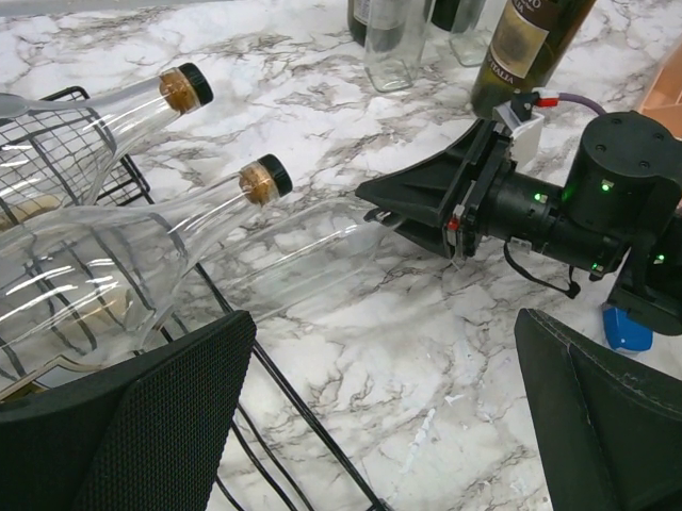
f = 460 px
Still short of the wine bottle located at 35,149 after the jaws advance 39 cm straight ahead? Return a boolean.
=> false
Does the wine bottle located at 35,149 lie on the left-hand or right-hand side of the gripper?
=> I'd say left.
